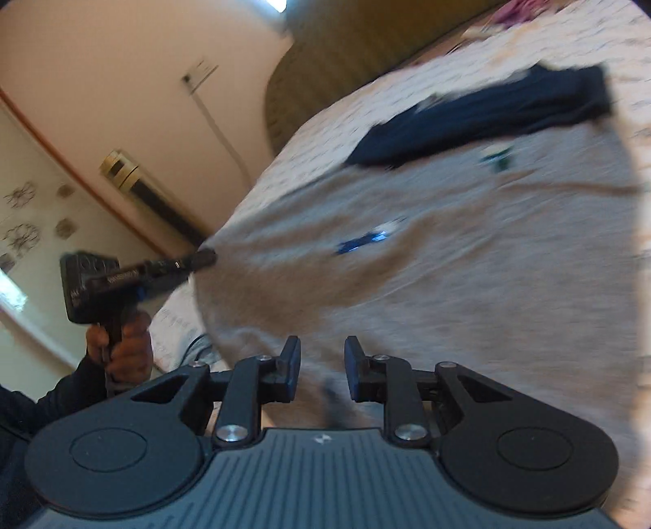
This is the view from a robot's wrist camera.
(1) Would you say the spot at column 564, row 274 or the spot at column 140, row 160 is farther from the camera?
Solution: spot at column 140, row 160
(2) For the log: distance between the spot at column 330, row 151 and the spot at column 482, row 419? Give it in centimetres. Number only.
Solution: 63.9
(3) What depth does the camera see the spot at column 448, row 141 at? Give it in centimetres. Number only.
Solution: 31.5
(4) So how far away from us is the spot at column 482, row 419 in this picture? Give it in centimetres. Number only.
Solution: 5.4
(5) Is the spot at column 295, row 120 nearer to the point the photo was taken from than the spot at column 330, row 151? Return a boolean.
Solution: false
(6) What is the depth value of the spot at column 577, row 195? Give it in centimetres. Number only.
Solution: 16.0
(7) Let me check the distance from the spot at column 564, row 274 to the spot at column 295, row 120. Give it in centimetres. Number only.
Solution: 118.0
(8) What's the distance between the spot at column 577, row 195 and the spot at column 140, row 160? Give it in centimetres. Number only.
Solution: 142.8
